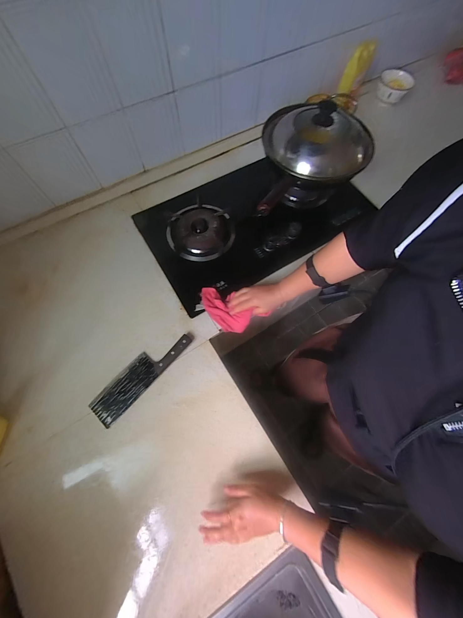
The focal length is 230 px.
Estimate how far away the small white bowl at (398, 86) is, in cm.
92.0
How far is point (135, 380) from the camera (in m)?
0.58
